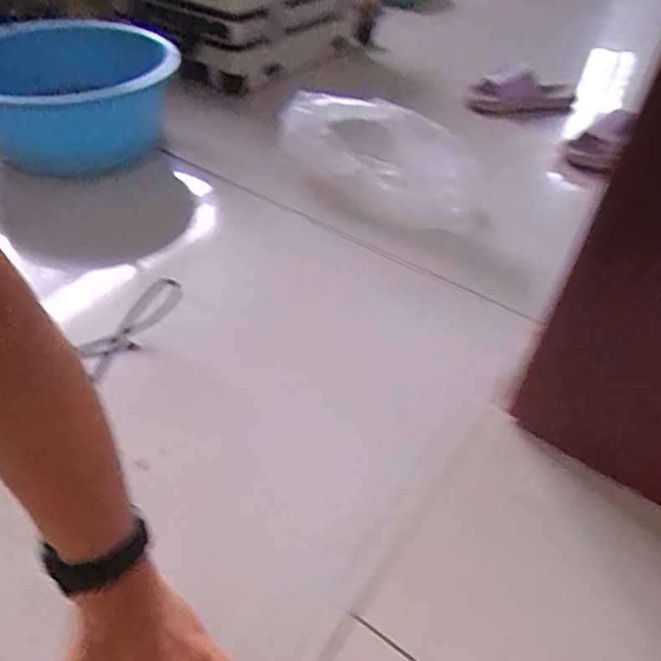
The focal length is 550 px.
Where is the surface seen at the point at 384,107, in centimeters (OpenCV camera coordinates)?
(7.6, -31.5, 77.5)

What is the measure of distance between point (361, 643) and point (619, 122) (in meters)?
0.886

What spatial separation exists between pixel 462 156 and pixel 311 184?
28.2 cm

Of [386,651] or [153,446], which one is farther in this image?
[153,446]

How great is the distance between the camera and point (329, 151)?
2.905ft

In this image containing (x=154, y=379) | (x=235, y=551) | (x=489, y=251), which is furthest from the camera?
(x=489, y=251)

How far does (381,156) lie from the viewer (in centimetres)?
86.9

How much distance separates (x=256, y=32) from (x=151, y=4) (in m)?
0.256

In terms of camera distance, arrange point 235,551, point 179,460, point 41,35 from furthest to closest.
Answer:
point 41,35 > point 179,460 > point 235,551

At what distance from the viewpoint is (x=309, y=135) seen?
2.930ft

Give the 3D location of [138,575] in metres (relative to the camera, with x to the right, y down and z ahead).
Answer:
(-0.137, 0.174, 0.390)

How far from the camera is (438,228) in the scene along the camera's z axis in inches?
31.79

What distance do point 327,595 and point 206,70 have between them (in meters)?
1.019

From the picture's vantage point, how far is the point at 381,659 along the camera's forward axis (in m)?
0.410

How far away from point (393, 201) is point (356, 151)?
0.132 m

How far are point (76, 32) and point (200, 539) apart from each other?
0.910 meters

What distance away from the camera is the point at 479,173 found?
29.65 inches

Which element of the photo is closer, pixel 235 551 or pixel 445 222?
pixel 235 551

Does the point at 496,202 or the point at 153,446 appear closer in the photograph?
the point at 153,446

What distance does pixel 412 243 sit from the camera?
80.9 centimetres

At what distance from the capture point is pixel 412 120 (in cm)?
76.0

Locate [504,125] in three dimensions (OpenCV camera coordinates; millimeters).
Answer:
(330, -387, 1038)

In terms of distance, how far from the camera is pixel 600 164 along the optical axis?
3.091 feet
